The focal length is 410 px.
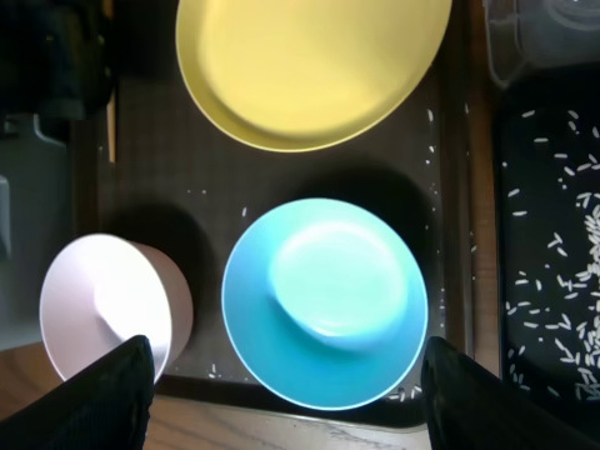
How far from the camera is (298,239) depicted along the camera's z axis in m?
0.279

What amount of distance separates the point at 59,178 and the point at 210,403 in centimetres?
22.4

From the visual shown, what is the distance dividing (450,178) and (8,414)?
1.461 ft

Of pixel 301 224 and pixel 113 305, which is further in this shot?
pixel 113 305

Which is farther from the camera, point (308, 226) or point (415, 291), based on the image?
point (308, 226)

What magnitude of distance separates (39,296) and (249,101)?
230 mm

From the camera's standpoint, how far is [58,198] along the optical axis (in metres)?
0.333

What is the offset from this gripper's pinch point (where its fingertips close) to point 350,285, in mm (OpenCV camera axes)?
(37, 5, 174)

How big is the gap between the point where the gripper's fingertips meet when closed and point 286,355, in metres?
0.174

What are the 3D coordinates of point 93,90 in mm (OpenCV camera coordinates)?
(-133, -86, 253)

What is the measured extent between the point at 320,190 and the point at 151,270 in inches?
5.23

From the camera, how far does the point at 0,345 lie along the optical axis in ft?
0.969

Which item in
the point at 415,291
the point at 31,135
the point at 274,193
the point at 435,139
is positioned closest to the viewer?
the point at 415,291

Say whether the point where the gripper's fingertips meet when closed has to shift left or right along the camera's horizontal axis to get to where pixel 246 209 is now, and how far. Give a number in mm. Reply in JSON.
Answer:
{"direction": "left", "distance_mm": 35}

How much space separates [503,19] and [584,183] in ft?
0.347

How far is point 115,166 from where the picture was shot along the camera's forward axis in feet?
1.082

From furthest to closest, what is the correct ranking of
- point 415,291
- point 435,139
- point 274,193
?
point 274,193 > point 435,139 > point 415,291

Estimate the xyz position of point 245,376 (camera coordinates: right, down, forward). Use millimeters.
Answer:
(-40, 111, 296)

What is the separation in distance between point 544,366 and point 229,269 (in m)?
0.193

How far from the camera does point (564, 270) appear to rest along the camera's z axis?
9.26 inches

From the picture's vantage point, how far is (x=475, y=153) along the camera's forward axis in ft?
0.813

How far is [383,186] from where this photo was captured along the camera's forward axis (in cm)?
26.5

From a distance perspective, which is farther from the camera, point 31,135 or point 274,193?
point 31,135

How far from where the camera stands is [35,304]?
1.034 ft

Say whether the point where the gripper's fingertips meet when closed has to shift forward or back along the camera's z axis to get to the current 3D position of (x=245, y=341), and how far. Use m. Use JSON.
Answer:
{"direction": "forward", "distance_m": 0.157}

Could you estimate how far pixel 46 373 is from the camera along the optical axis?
1.176 feet

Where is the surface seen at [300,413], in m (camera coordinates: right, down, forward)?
(0.000, 0.130, 0.281)
